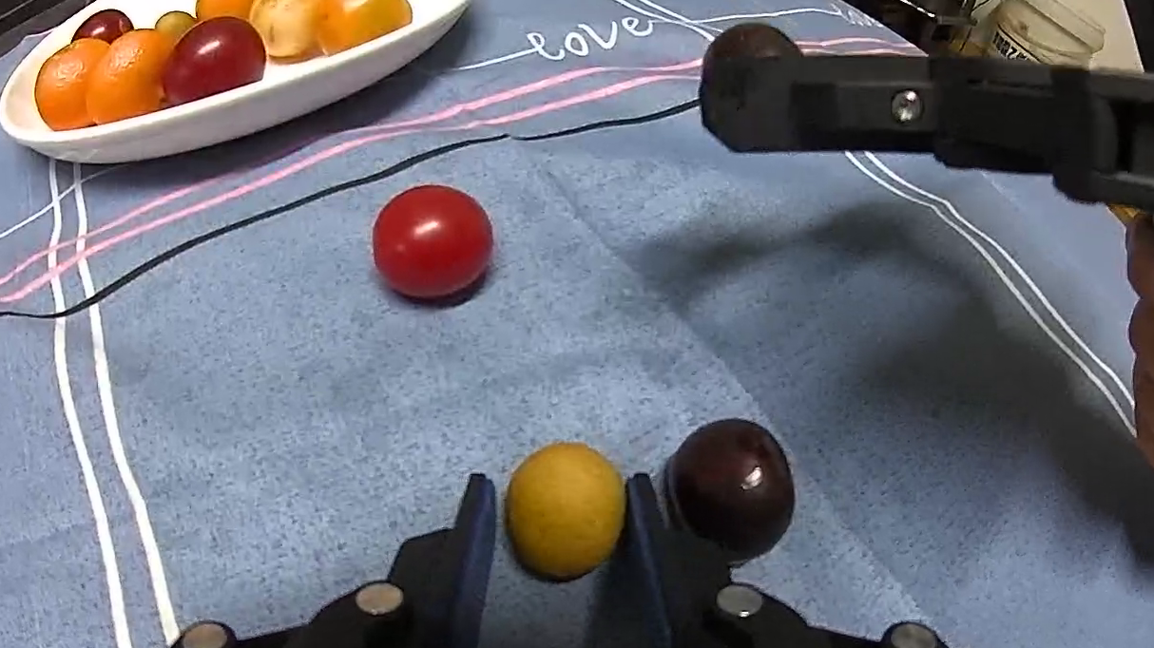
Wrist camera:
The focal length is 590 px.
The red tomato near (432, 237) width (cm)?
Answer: About 3.2 centimetres
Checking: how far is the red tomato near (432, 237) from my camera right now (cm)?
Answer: About 14.5 centimetres
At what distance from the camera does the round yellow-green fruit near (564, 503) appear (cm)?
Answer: About 11.0 centimetres
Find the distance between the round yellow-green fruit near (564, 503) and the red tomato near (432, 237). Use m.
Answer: About 0.075 metres
